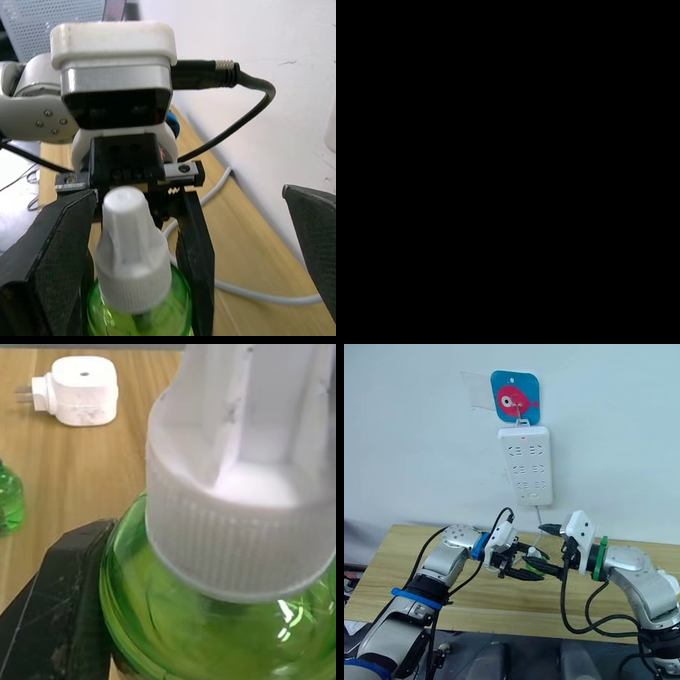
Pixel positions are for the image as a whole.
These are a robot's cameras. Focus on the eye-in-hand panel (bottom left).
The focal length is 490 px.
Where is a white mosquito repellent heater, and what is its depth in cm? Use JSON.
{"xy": [75, 391], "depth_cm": 37.9}
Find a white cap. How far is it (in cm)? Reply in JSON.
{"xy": [259, 406], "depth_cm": 5.3}
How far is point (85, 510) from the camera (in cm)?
33.2
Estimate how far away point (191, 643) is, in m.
0.066
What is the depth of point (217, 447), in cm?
5.6
